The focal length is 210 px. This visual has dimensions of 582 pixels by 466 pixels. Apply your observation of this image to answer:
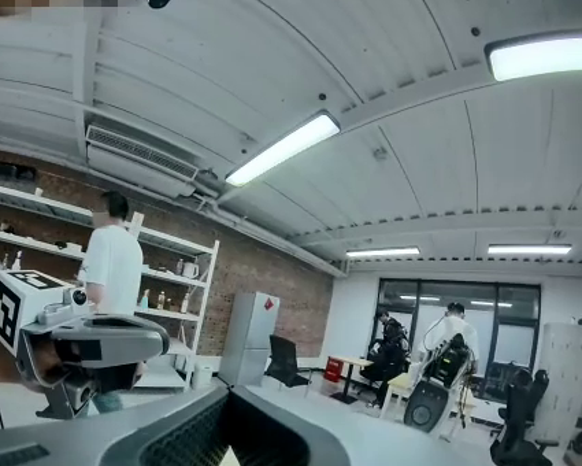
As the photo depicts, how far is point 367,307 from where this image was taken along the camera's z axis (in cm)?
480.6

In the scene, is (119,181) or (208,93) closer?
(208,93)

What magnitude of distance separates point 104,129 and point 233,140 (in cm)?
127.3

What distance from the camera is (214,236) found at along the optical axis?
3122 mm

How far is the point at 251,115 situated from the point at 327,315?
4.832 meters

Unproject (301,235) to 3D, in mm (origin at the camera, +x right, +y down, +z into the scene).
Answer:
(221, 38, 4270)

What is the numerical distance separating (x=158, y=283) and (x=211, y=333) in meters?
1.205

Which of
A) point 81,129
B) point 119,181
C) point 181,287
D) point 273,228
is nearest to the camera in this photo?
point 81,129

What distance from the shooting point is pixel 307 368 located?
430.8cm

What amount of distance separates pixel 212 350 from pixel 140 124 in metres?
3.230

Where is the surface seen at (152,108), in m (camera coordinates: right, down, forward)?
(-1.163, -1.231, 1.571)

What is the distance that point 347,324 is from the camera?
4870 millimetres

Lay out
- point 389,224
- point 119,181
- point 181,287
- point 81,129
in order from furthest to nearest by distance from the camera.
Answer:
point 389,224, point 181,287, point 119,181, point 81,129

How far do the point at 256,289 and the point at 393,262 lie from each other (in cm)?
327.2

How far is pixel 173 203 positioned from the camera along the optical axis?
256.5 cm

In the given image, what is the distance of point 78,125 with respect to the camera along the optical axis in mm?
1273

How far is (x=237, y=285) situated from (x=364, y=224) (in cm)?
231.8

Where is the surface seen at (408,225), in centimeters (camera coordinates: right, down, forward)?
(172.3, -16.0, 306.5)

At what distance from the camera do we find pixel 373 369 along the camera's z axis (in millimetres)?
3670

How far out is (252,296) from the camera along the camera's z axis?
2897 mm

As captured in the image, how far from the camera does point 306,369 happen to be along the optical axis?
418.9cm

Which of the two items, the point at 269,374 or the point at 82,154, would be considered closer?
the point at 82,154

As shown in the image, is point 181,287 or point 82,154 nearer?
point 82,154
